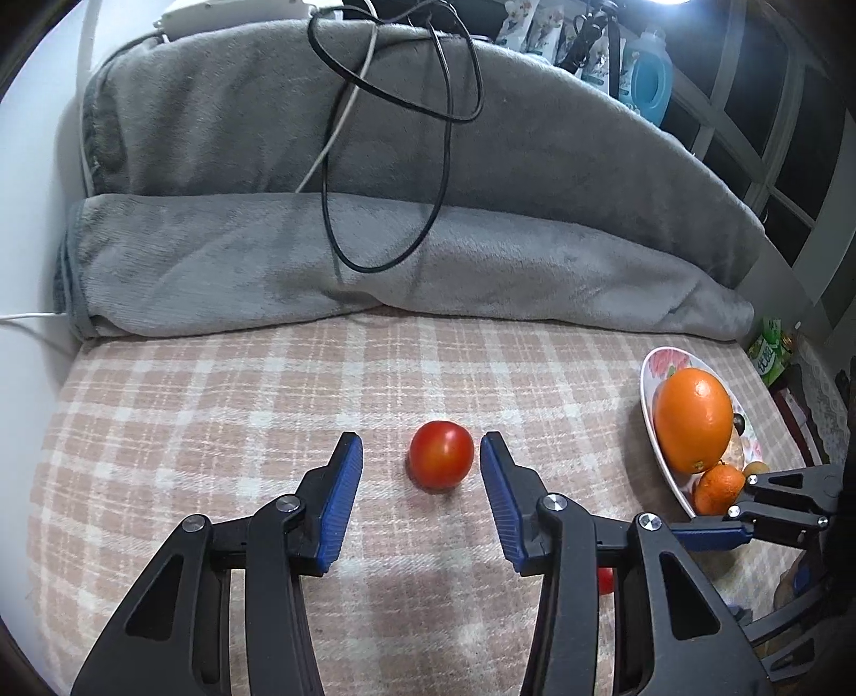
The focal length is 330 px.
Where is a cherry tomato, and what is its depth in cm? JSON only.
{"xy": [441, 453], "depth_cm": 14.4}
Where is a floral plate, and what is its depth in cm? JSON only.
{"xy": [664, 361], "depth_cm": 23.3}
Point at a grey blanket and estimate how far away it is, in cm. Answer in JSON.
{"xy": [224, 262], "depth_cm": 17.8}
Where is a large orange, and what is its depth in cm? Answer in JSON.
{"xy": [694, 414], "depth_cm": 15.3}
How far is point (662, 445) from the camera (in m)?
0.173
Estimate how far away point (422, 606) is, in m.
0.111
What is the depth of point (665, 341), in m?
0.316
